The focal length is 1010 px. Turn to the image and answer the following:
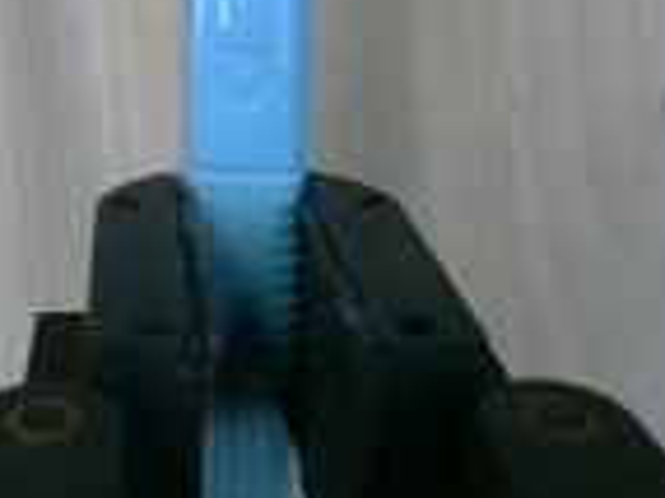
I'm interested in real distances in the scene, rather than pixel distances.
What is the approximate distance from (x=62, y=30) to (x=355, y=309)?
0.085 meters

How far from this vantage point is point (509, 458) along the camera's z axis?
69 millimetres

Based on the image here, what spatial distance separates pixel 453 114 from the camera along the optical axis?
0.497ft

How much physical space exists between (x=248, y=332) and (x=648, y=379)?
80mm

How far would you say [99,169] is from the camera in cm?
14.6

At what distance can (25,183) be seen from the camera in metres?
0.145

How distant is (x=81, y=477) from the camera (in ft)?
0.205

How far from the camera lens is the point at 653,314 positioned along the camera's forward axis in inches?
6.09

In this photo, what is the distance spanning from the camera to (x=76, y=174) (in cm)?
14.6

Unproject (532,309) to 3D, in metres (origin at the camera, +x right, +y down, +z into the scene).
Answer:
(0.028, 0.008, 0.153)

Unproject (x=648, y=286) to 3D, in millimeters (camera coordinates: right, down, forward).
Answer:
(44, 5, 155)

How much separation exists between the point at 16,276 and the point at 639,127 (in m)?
0.093

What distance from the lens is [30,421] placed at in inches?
2.68

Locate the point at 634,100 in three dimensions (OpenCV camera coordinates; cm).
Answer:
(4.3, -2.2, 15.4)

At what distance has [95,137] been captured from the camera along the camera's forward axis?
0.479ft

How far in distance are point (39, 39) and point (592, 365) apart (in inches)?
3.68
